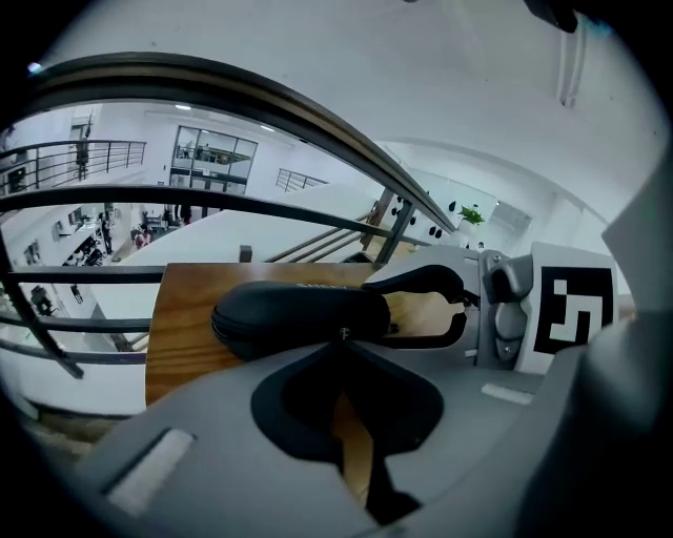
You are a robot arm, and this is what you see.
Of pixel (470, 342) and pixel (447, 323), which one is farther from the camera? Pixel (447, 323).
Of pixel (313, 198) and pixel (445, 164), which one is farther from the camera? Pixel (445, 164).
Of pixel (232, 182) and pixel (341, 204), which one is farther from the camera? Pixel (232, 182).
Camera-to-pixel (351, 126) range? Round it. Roughly 0.3 meters.
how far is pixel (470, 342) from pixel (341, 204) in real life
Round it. Roughly 2.3 meters.
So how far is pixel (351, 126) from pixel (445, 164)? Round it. Roughly 3.9 meters.
